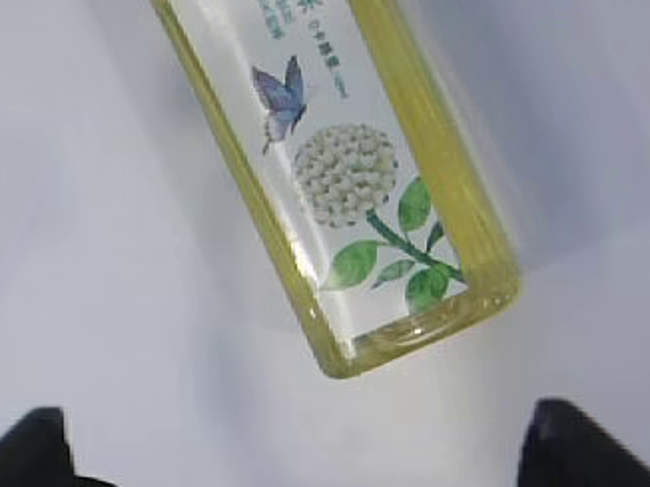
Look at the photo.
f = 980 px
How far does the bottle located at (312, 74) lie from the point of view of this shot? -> 245 millimeters
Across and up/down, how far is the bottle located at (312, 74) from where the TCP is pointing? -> right 8 millimeters / up 7 millimeters
